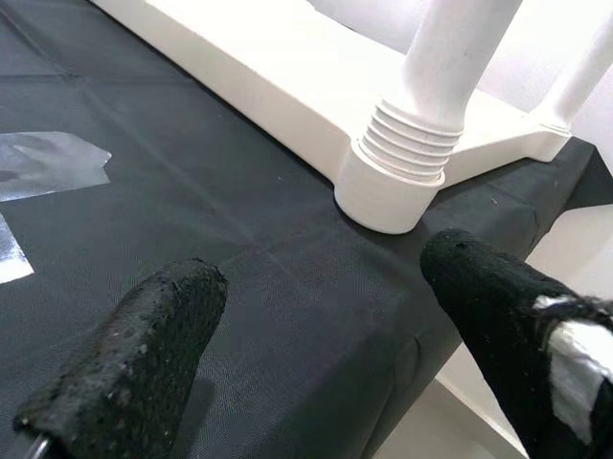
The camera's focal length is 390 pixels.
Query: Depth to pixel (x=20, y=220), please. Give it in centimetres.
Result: It's 15.3 centimetres away.
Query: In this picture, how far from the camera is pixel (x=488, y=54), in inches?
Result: It's roughly 6.7 inches from the lens.
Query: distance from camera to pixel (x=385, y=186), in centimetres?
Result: Estimated at 20.0 centimetres.
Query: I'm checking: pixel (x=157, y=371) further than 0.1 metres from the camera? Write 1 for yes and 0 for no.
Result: 0
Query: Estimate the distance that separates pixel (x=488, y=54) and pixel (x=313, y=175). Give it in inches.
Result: Approximately 4.9 inches.
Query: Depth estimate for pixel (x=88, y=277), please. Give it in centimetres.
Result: I'd estimate 14.0 centimetres.
